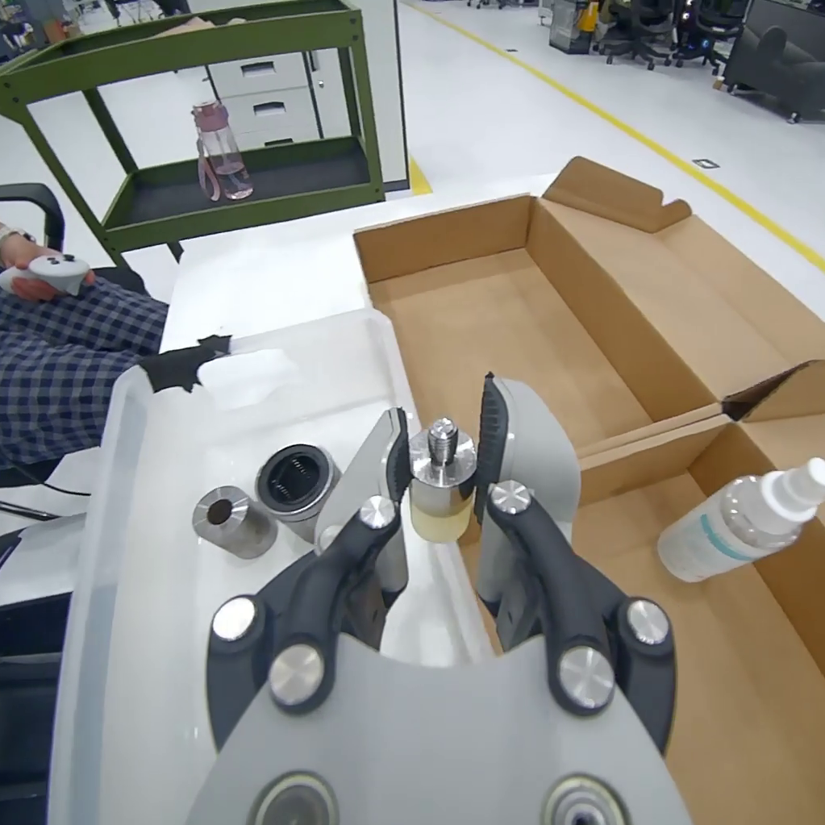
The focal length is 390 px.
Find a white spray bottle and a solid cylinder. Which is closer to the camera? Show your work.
White spray bottle: at (742, 519), depth ≈ 18.6 cm
Solid cylinder: at (230, 522), depth ≈ 25.3 cm
Depths: 18.6 < 25.3
Closer to the camera: white spray bottle
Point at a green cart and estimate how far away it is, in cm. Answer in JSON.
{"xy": [246, 52], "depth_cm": 65.2}
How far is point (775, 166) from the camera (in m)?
2.09
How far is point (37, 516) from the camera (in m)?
0.62
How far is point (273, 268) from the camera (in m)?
0.49
